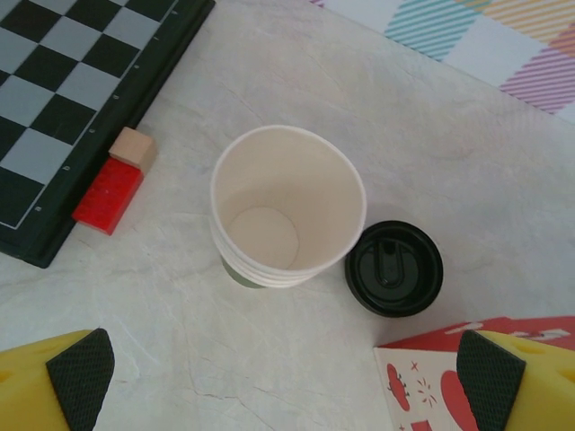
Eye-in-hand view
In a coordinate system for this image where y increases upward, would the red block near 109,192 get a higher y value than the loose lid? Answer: yes
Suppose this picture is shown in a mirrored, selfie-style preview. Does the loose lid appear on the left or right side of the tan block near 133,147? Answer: left
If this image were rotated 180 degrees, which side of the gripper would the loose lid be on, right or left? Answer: left
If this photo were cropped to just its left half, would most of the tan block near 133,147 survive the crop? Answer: yes
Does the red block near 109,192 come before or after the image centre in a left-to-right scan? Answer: before
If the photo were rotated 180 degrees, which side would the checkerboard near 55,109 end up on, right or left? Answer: right
